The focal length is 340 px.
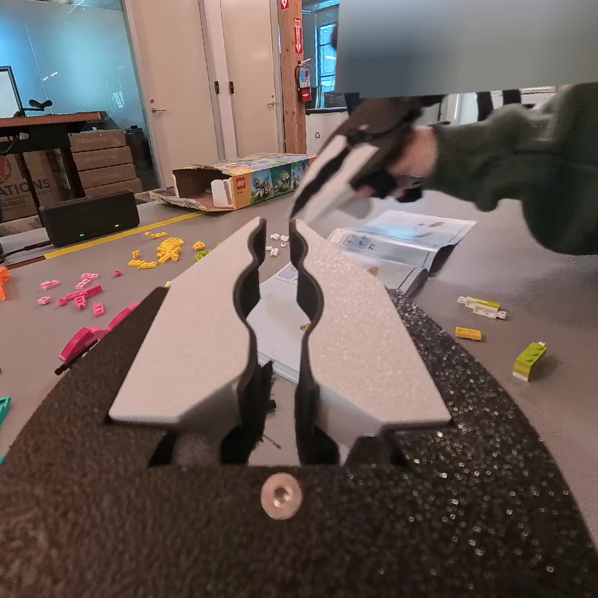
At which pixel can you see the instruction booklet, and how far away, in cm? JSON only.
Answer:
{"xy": [396, 246], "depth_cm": 38.3}

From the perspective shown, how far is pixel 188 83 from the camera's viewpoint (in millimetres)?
3832

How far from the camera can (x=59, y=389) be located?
6.8 cm

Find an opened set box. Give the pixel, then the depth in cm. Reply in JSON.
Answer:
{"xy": [241, 179], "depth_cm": 57.8}

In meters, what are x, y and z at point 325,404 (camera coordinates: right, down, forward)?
(0.005, 0.021, 0.074)

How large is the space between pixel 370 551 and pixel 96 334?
0.251 m

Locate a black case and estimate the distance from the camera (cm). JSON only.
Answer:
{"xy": [90, 217], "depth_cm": 48.0}

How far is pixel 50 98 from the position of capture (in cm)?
293.2

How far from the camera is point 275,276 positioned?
1.167 feet

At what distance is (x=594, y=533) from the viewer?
158 mm

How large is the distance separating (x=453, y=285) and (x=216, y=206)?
0.420 meters

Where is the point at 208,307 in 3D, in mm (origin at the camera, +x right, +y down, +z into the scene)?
(-23, 1, 88)

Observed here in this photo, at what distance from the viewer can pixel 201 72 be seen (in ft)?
12.797

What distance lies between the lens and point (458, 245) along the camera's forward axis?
1.376 feet

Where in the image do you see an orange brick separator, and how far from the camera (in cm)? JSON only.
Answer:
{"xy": [1, 281], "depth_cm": 34.8}

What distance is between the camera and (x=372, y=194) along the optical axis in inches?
12.87

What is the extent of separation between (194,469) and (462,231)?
0.473 m
